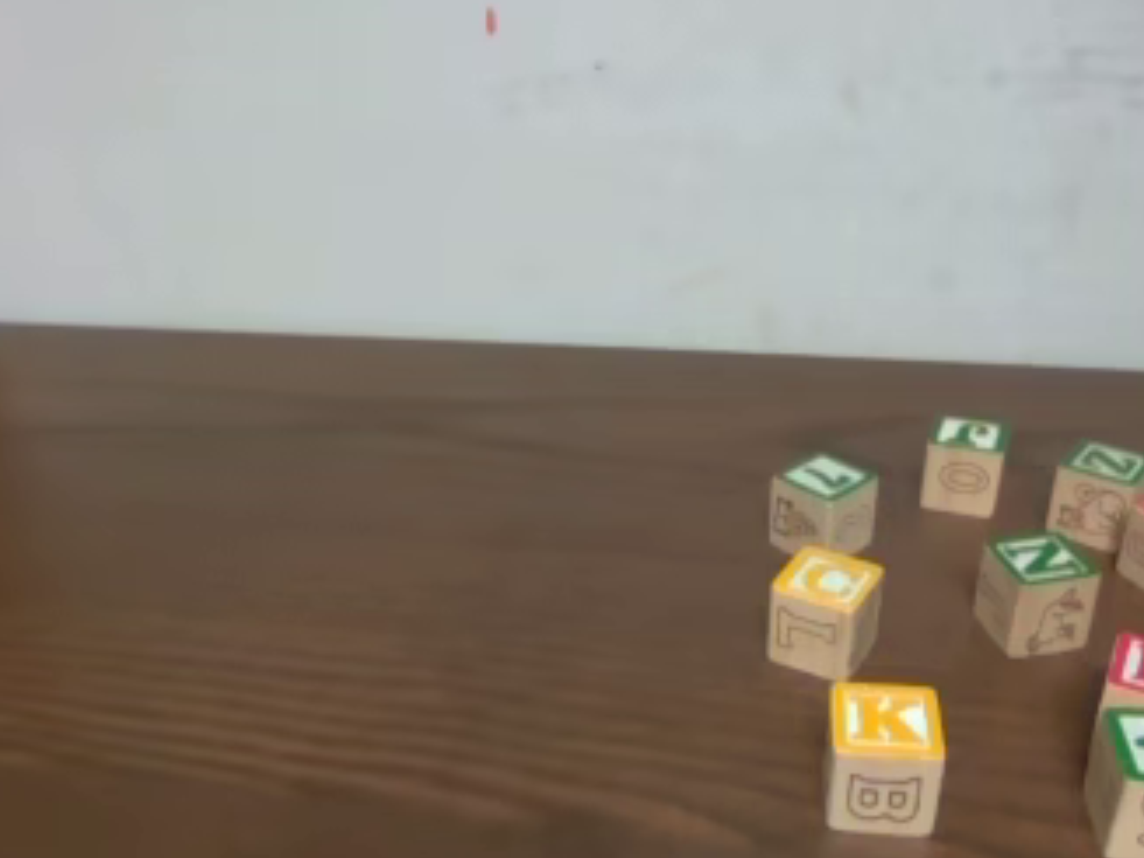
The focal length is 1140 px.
For a 43 mm opening, is the yellow-faced cube at pixel (886, 730) narrow enough?
Answer:
yes
How far from the camera would you say the yellow-faced cube at pixel (886, 730) is (millimetres)?
Answer:
313
